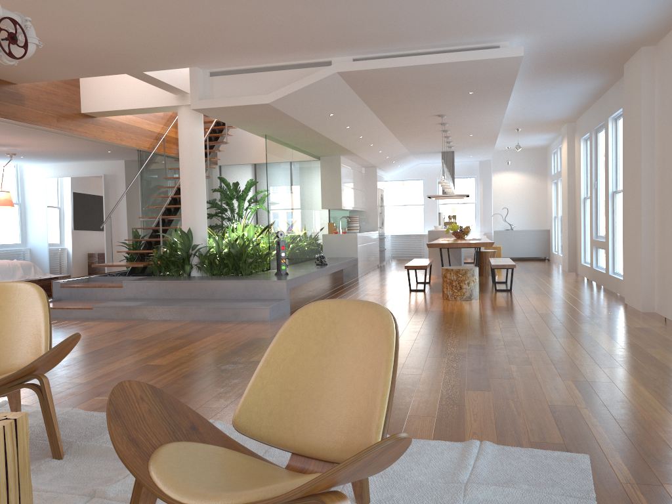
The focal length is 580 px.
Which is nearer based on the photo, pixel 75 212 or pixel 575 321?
pixel 575 321

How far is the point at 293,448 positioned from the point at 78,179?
11.0 meters

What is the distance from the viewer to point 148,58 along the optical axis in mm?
5853

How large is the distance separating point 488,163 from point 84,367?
41.5ft

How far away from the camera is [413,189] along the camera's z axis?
15741 mm

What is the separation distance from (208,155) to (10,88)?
3.39 m

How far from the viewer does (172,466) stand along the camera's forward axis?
150cm

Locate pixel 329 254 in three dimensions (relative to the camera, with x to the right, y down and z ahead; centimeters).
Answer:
(-12, 6, 1097)

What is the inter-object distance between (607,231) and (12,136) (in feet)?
27.6

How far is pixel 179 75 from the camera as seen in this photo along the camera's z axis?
23.5ft

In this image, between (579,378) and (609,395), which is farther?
(579,378)

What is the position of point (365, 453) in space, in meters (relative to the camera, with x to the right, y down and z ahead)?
(0.06, 0.42, 1.21)

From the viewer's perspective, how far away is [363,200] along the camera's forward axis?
1309 centimetres

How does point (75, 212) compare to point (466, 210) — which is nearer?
point (75, 212)

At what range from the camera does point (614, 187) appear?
7909 mm

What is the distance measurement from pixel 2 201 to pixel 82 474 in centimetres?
779

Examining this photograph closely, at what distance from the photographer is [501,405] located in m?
3.11

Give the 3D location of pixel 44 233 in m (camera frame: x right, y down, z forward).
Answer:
(-5.90, -0.38, 11.80)

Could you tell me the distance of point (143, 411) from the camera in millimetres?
1715

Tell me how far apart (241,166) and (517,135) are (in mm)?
5694

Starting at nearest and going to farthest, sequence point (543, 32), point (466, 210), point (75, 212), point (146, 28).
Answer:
point (146, 28)
point (543, 32)
point (75, 212)
point (466, 210)

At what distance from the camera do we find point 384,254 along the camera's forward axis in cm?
1413

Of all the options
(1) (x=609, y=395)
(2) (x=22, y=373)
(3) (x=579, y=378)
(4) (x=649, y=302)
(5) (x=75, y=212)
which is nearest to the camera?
(2) (x=22, y=373)
